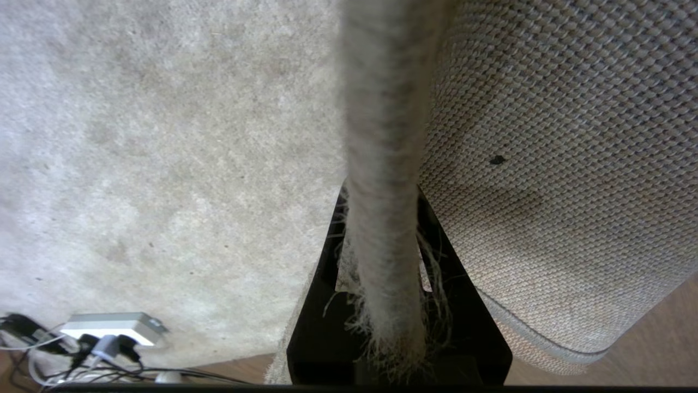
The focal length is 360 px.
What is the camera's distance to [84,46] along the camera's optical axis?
255 mm

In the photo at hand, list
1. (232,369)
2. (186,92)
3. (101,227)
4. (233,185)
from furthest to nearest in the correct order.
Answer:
(232,369)
(101,227)
(233,185)
(186,92)

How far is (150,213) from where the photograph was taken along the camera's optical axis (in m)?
0.375

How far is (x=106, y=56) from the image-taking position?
0.846 ft

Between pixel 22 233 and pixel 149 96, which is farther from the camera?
pixel 22 233

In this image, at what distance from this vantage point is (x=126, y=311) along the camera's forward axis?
0.561m

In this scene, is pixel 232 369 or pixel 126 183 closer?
pixel 126 183

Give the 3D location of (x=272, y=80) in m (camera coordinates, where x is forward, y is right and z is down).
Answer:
(0.247, -0.054, -0.082)

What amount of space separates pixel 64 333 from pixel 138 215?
0.416 metres

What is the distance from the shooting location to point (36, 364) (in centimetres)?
77.4

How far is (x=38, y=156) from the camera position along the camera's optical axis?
347mm

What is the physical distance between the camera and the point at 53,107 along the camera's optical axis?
300 mm

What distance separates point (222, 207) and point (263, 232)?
0.048 m

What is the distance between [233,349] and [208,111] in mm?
461

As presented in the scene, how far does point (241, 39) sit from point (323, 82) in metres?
0.060

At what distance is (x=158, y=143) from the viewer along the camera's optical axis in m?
0.306

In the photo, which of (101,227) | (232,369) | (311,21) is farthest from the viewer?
(232,369)

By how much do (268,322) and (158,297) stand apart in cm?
16.4

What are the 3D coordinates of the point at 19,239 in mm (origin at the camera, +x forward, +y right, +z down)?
(464, -440, 55)

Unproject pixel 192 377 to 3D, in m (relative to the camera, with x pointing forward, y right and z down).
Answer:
(0.744, -0.336, 0.382)

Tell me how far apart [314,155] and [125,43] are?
15.5 centimetres

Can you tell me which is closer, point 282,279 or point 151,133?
point 151,133

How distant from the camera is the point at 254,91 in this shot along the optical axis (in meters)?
0.255
